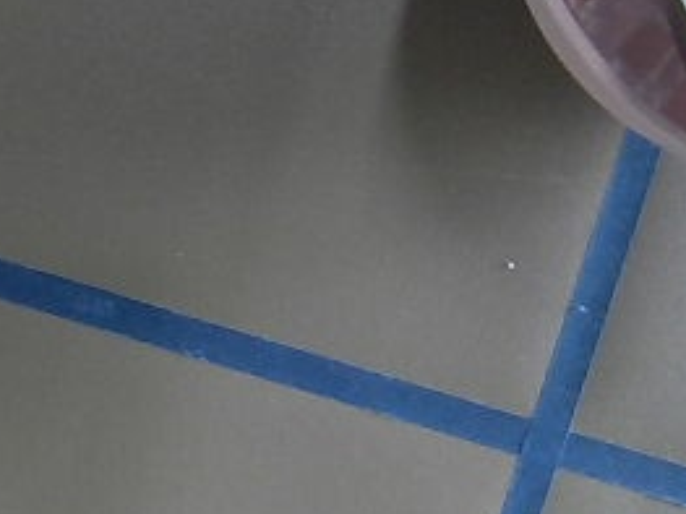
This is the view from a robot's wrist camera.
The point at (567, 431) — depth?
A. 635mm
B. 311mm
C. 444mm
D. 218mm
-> B. 311mm
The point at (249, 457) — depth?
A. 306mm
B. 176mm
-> A. 306mm
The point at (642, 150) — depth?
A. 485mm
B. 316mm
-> B. 316mm
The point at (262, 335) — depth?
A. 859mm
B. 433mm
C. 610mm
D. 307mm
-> D. 307mm
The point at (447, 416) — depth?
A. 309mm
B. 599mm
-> A. 309mm
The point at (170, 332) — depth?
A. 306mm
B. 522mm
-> A. 306mm
